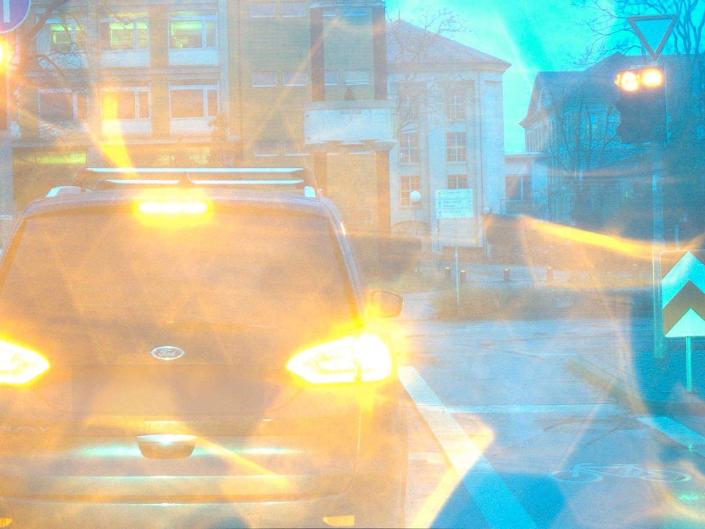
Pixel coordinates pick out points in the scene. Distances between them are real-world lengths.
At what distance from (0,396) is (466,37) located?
11579mm

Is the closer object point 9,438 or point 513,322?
point 9,438

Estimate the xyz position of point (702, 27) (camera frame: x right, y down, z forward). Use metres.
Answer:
(3.73, -2.52, 16.17)

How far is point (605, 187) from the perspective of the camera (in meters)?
13.4

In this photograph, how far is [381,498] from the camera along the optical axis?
5562 mm

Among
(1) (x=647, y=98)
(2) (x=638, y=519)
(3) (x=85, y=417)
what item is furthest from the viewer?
(1) (x=647, y=98)

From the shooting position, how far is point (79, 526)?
5.45 metres

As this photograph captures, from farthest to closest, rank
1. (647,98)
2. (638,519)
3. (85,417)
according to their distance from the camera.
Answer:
(647,98) → (638,519) → (85,417)

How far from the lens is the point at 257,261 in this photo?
556 cm

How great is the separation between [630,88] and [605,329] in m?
2.11

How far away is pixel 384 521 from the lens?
5.53 metres

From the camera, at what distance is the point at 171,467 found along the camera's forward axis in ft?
17.9

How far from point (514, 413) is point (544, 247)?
148cm

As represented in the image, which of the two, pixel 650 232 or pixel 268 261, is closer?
pixel 268 261

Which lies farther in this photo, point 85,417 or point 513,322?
point 513,322

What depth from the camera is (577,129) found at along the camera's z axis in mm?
13361

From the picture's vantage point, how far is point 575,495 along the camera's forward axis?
13253mm

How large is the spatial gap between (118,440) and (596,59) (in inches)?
466

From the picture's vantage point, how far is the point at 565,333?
44.0 ft

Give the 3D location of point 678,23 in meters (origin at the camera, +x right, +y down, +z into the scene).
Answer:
(3.50, -2.57, 16.23)

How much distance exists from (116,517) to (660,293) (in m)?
8.63

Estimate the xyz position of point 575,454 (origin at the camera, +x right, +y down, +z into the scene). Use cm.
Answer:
(196, 166, 1331)

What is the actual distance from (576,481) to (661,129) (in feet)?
10.4
